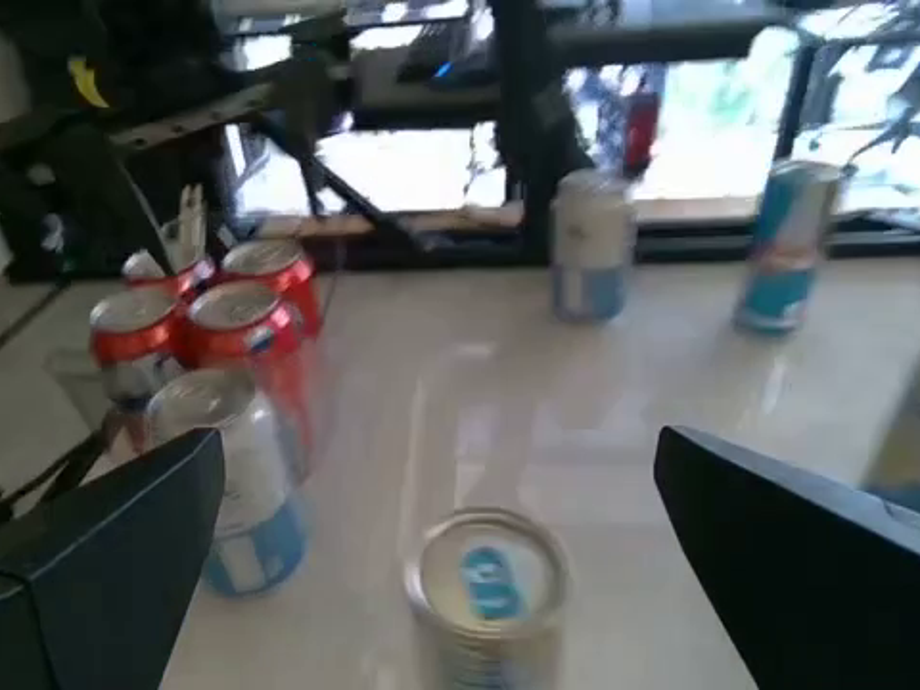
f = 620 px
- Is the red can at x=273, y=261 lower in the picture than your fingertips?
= no
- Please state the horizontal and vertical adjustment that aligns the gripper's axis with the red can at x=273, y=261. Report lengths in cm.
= 9.2 to the left and 4.0 down
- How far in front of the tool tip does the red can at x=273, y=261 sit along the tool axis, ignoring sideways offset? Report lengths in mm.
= 331
